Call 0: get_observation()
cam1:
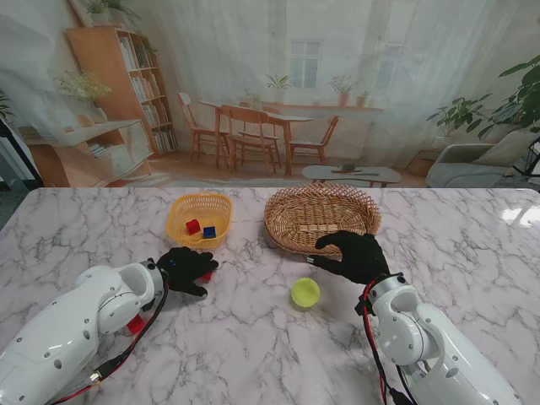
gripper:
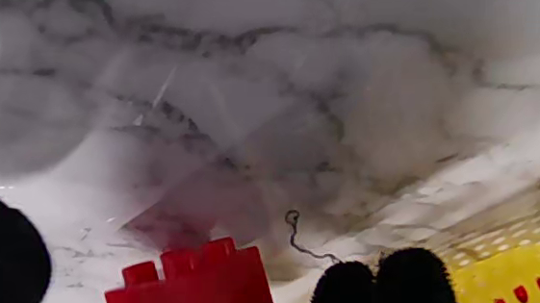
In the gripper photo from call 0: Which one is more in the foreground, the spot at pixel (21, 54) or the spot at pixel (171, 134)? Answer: The spot at pixel (21, 54)
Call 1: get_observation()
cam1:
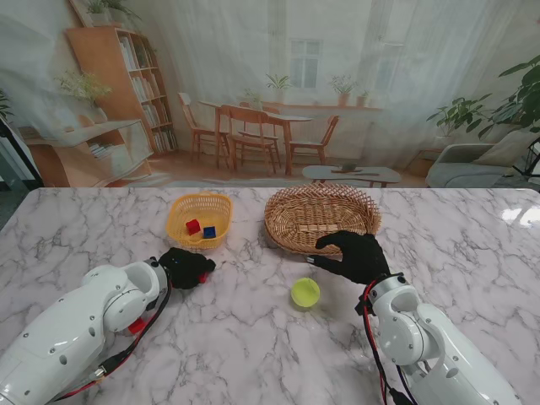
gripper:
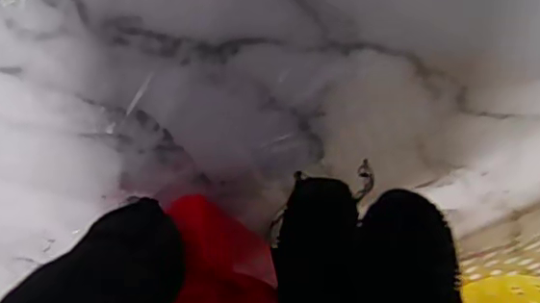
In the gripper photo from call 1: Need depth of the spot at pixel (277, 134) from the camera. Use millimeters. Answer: Approximately 116 mm
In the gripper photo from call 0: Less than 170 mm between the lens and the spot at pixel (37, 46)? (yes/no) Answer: Yes
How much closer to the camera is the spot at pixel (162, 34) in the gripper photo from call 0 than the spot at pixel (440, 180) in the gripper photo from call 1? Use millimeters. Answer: 43 mm
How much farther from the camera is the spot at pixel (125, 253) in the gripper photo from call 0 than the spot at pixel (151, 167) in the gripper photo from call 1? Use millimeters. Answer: 35 mm
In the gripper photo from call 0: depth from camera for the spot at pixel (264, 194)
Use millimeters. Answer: Approximately 141 mm
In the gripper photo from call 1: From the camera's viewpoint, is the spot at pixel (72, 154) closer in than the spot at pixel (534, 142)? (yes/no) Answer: Yes
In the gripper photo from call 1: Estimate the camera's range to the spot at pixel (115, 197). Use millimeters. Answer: Approximately 120 mm
